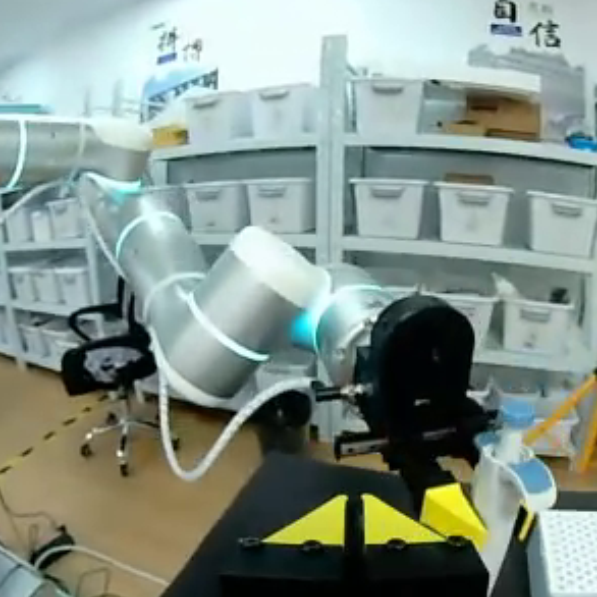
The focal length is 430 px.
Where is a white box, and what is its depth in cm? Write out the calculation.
Location: (386, 202)
Edges: (356, 207), (419, 209)
Apparent size = √((419 - 356)² + (209 - 207)²) = 63 px
Physical size ≈ 24.3 cm
Depth = focal length × physical size / apparent size = 430 × 24.3 / 63 = 165.9 cm
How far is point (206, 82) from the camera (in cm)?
206.0
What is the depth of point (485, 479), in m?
0.200
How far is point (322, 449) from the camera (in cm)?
194.0
